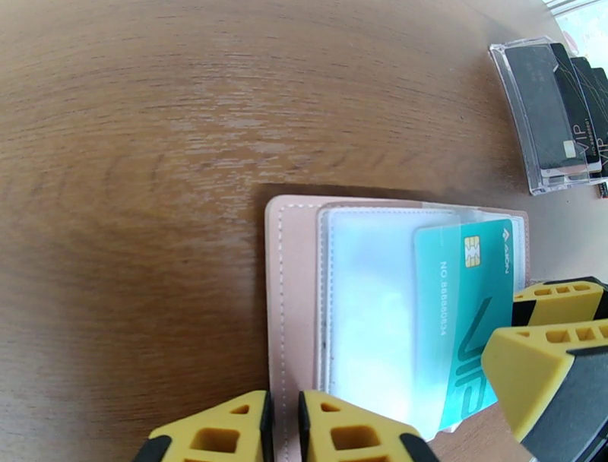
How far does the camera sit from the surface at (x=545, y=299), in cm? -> 10.0 centimeters
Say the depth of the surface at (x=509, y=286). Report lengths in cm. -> 10.2 centimeters
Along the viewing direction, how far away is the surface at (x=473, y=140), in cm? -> 12.6 centimeters
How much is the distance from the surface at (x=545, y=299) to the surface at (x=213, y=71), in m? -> 0.152 meters
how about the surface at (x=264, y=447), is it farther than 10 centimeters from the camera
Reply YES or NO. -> NO
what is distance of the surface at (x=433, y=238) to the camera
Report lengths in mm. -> 98 millimeters
